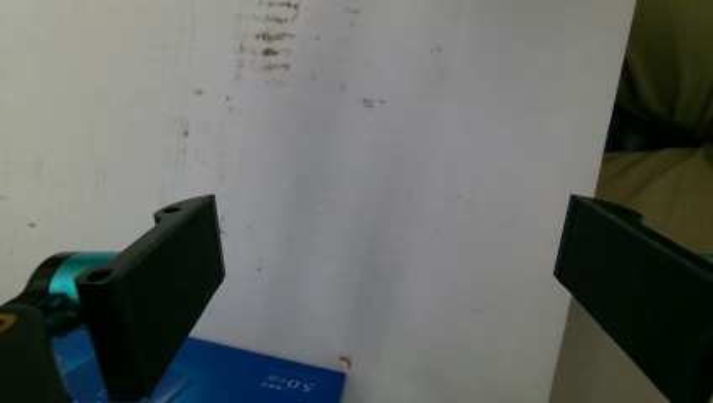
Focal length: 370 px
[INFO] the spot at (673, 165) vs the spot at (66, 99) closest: the spot at (66, 99)
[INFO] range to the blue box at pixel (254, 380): 244 mm
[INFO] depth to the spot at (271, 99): 263 mm
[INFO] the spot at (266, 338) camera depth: 273 mm
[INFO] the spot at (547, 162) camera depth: 248 mm
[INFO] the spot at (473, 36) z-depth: 248 mm
